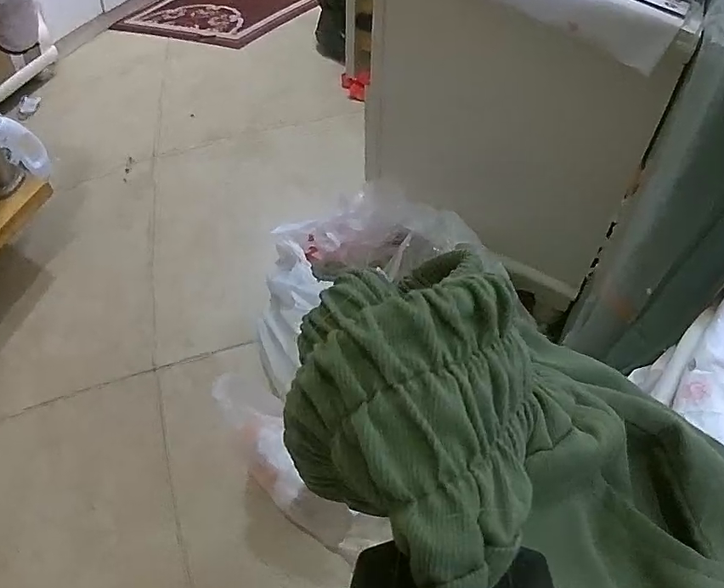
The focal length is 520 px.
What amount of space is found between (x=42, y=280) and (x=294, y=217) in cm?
54.6

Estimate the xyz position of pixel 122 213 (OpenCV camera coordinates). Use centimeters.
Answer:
(-51.9, -18.5, 104.1)

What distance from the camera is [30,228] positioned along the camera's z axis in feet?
3.42

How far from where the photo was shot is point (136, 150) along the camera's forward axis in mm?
1183

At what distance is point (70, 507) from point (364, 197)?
0.65 meters

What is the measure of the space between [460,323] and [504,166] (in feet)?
1.79

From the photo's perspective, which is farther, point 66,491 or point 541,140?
point 66,491

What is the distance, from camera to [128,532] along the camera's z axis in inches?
25.46

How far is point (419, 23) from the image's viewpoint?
530 millimetres

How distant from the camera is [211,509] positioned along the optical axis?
26.29 inches

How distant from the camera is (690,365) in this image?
28.7 cm

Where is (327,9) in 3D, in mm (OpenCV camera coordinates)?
(-132, -855, 1406)

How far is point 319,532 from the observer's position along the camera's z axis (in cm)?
62.7

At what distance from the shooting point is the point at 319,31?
145.6cm

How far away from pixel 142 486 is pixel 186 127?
88.1 cm

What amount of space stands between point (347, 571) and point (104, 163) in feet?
3.54

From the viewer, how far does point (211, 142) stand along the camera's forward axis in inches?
46.35

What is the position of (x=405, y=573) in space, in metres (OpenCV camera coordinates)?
(0.007, 0.050, 0.084)

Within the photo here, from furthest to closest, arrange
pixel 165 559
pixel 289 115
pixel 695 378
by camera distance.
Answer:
pixel 289 115
pixel 165 559
pixel 695 378

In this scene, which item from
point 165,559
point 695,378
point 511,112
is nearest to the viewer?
point 695,378

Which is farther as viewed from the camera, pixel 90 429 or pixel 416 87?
pixel 90 429

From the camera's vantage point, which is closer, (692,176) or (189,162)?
(692,176)

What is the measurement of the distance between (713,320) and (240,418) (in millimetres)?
528
